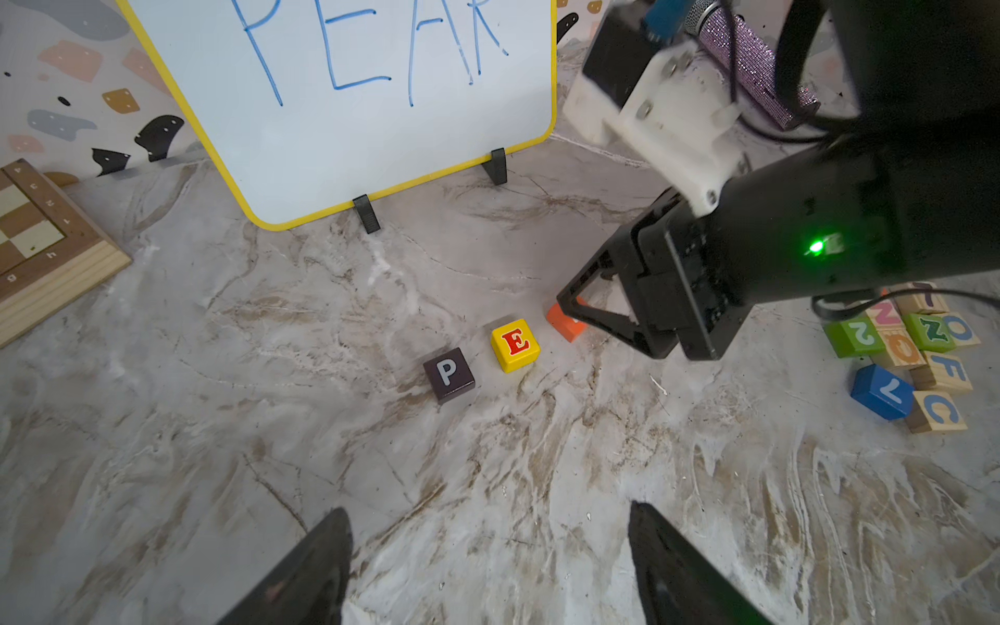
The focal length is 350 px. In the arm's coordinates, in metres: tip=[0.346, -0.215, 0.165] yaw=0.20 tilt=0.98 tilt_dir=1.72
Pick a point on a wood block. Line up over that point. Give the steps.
Wood block: pixel (901, 357)
Going straight down, the gripper lands at: (476, 530)
Error right in the image ≈ 0.350 m
Error up in the image ≈ 0.117 m
Image right, in the arm's axes = (cos(yaw), sin(yaw)) = (cos(0.20), sin(0.20)) = (0.980, 0.199)
Image up, in the arm's axes = (-sin(yaw), cos(yaw)) = (-0.199, 0.980)
Move = error right * image right + error up * image up = 0.350 * (0.980, 0.199) + 0.117 * (-0.199, 0.980) = (0.320, 0.184) m
Target = tip + move = (0.346, -0.215) + (0.320, 0.184) = (0.666, -0.031) m
Length of the move = sqrt(0.320^2 + 0.184^2) = 0.369 m
Lined up already (within 0.02 m)? 0.369 >= 0.02, so no
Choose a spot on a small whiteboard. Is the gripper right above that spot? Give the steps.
Small whiteboard: pixel (338, 100)
Going straight down, the gripper lands at: (476, 530)
Error right in the image ≈ -0.114 m
Error up in the image ≈ 0.272 m
Image right, in the arm's axes = (cos(yaw), sin(yaw)) = (cos(0.20), sin(0.20)) = (0.980, 0.199)
Image up, in the arm's axes = (-sin(yaw), cos(yaw)) = (-0.199, 0.980)
Move = error right * image right + error up * image up = -0.114 * (0.980, 0.199) + 0.272 * (-0.199, 0.980) = (-0.166, 0.244) m
Target = tip + move = (0.346, -0.215) + (-0.166, 0.244) = (0.180, 0.029) m
Length of the move = sqrt((-0.166)^2 + 0.244^2) = 0.295 m
Lined up (within 0.02 m)? 0.295 >= 0.02, so no
